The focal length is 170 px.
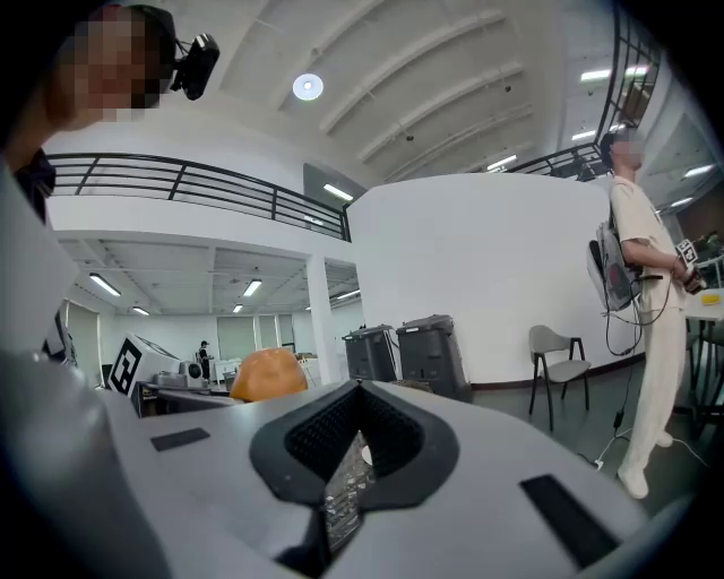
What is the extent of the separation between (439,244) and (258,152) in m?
3.907

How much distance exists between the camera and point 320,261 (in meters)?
2.826

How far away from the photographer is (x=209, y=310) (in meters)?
4.663

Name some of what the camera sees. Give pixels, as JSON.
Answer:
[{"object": "orange", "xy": [270, 372]}]

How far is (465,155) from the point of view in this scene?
447.6 centimetres

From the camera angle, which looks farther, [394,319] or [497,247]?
[394,319]

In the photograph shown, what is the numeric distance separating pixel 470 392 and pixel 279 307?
19.298 feet

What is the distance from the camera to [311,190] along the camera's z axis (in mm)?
4467

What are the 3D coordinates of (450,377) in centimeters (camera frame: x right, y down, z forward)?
(87.6, 77.6, 143.6)

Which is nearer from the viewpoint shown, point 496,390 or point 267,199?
point 496,390

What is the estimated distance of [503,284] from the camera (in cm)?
173.6

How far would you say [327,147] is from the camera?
3919mm

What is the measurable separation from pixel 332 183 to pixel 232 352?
21.660 feet

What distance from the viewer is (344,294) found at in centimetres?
630.0

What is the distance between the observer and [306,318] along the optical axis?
6.259m

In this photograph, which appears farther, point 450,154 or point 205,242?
point 450,154

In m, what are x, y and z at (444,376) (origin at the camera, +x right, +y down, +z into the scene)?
(0.812, 0.766, 1.456)

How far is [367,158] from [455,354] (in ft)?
20.236
